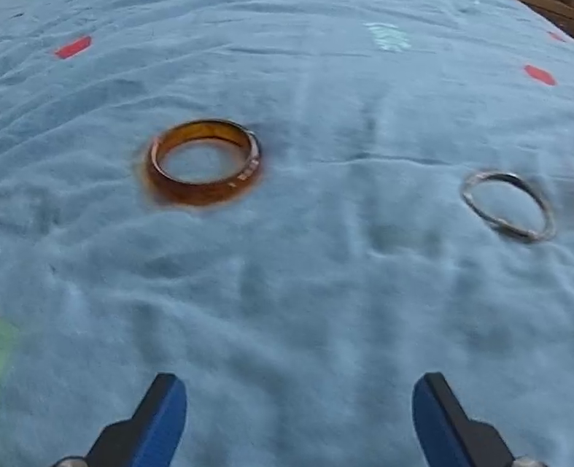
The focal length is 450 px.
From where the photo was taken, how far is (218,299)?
22.2 centimetres

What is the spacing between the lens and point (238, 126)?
300 millimetres

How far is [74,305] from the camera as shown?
21.0 centimetres

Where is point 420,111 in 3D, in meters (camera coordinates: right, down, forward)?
(0.111, -0.104, 0.355)

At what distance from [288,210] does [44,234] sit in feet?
0.48

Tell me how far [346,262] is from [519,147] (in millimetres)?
210

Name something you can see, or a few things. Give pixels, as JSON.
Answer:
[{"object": "thin silver bangle", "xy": [507, 215]}, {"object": "amber bangle", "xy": [206, 164]}]

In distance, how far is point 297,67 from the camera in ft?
1.26

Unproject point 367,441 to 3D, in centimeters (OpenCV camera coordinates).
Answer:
(3.5, 8.9, 17.7)

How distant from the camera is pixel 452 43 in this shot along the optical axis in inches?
19.71

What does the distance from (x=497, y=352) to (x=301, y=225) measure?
129mm

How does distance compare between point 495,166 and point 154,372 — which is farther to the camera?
point 495,166

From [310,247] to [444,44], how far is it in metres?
0.39

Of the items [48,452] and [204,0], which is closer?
[48,452]

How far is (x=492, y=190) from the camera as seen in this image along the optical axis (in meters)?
0.29

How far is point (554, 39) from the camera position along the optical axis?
2.127ft

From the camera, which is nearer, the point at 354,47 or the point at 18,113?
the point at 18,113

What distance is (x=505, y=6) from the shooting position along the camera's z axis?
0.74 metres
